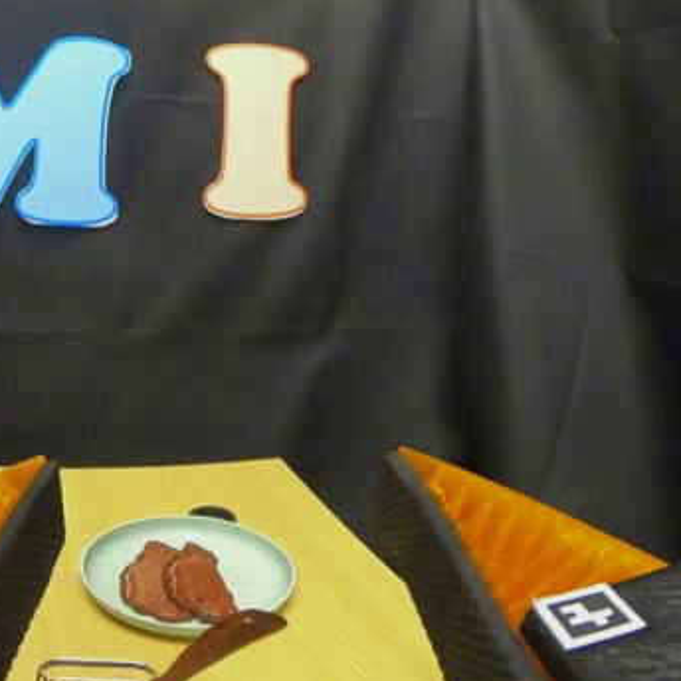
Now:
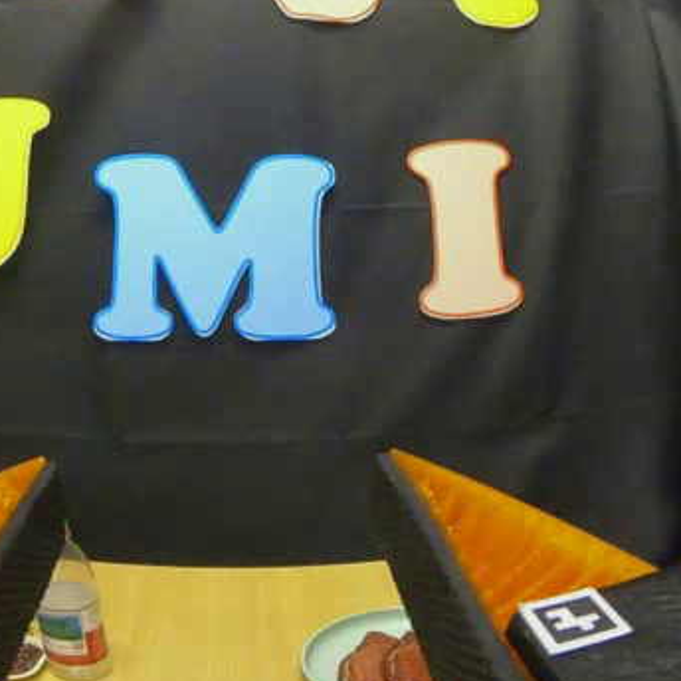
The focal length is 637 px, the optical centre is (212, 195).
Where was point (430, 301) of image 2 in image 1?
[214, 199]
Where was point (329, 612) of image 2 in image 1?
[108, 518]
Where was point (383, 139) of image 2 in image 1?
[184, 34]
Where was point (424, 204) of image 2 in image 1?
[217, 102]
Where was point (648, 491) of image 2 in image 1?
[429, 415]
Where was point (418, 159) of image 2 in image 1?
[217, 57]
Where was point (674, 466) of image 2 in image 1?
[456, 388]
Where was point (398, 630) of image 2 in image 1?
[180, 541]
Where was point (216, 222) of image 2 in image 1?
[6, 99]
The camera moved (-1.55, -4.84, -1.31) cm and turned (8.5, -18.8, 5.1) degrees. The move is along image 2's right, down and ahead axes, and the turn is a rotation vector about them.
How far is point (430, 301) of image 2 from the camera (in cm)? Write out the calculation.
In image 1: (214, 199)
Lens distortion: too large to triangulate
Depth ~ 87.4 cm
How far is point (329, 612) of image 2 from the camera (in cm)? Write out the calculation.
In image 1: (108, 518)
Lens distortion: too large to triangulate
Depth ~ 54.9 cm
